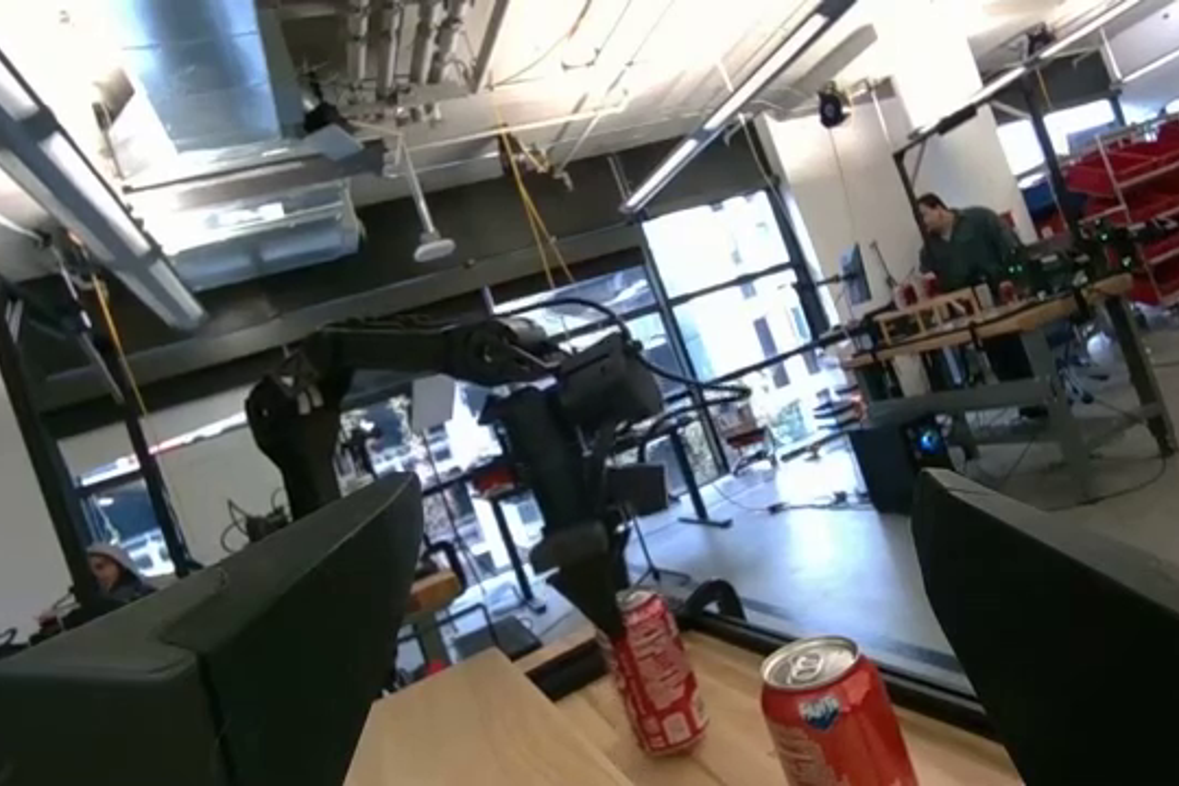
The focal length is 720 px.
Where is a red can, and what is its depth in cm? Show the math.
Pixel: (826, 708)
Edges: (773, 741), (887, 703)
Size in pixels = sqrt((887 - 773)^2 + (741 - 703)^2) = 120 px
True size: about 6.3 cm
Depth = focal length * true size / size in pixels = 720 * 6.3 / 120 = 37.8 cm
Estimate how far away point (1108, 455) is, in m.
3.351
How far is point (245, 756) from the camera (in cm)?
6.5
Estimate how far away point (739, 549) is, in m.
3.826
